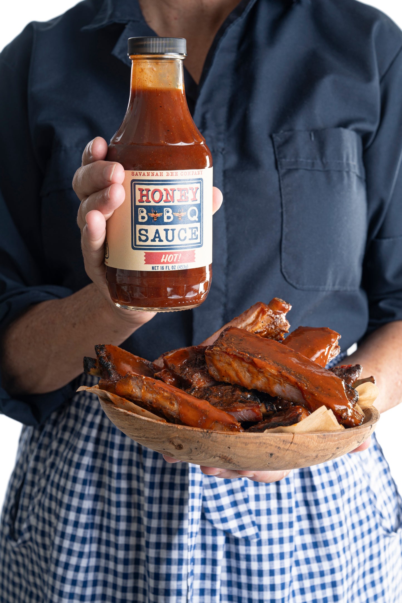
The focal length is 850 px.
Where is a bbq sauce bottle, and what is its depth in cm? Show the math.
Position in the image: (160, 189)
Opposite edges: (158, 37), (160, 310)
Size in the image = sqrt((160 - 158)**2 + (310 - 37)**2) = 273 px
Real size ~ 19.8 cm
Depth = focal length * real size / size in the image = 850 * 19.8 / 273 = 61.6 cm
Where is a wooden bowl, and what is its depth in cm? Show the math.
Position in the image: (239, 444)
Opposite edges: (109, 417), (360, 444)
Size in the image = sqrt((360 - 109)**2 + (444 - 417)**2) = 252 px
Real size ~ 16.9 cm
Depth = focal length * real size / size in the image = 850 * 16.9 / 252 = 57.0 cm
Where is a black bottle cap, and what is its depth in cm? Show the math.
Position in the image: (157, 46)
Opposite edges: (128, 45), (185, 46)
Size in the image = sqrt((185 - 128)**2 + (46 - 45)**2) = 57 px
Real size ~ 4.1 cm
Depth = focal length * real size / size in the image = 850 * 4.1 / 57 = 61.1 cm
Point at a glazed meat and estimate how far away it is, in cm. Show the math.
Position in the image: (280, 374)
Opposite edges: (210, 346), (363, 417)
Size in the image = sqrt((363 - 210)**2 + (417 - 346)**2) = 169 px
Real size ~ 12.1 cm
Depth = focal length * real size / size in the image = 850 * 12.1 / 169 = 60.9 cm
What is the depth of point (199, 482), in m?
0.78
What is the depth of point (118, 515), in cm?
80.0
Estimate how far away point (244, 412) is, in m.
0.59
